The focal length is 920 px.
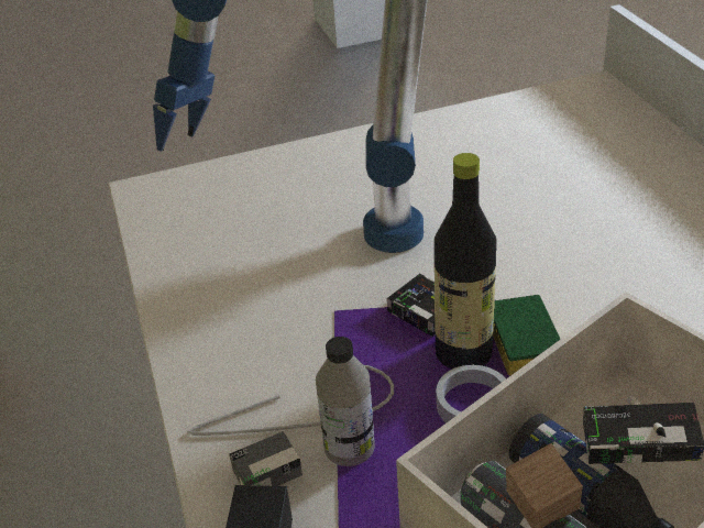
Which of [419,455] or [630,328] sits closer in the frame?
[419,455]

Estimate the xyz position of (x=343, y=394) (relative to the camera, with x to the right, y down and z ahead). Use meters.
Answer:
(-0.009, 0.145, 1.019)

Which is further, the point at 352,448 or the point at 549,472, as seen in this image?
the point at 352,448

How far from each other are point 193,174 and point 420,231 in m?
0.457

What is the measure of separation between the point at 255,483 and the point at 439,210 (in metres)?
0.609

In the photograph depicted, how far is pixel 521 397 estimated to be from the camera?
1050 mm

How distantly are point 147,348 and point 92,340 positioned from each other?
4.726ft

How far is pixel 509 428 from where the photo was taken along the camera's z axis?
106.5 cm

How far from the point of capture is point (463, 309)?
1.137m

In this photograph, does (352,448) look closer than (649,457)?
No

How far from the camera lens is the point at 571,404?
1.142 metres

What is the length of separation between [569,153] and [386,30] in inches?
20.56

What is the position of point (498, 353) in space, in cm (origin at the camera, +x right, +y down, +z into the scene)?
(19.6, 11.9, 122.4)

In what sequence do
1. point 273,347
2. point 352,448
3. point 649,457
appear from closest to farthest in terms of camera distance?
point 649,457 < point 352,448 < point 273,347

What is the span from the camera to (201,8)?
3.916 ft

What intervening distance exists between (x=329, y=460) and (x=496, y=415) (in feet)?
0.703

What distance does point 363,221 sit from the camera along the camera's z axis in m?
1.429

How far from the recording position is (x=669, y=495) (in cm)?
102.6

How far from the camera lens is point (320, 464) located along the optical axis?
1.099 meters

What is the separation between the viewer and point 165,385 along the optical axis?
1.221 metres

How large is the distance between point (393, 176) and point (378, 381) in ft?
1.021

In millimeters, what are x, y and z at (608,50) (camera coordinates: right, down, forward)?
(505, -421, 1808)

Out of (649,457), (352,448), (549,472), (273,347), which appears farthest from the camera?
(273,347)
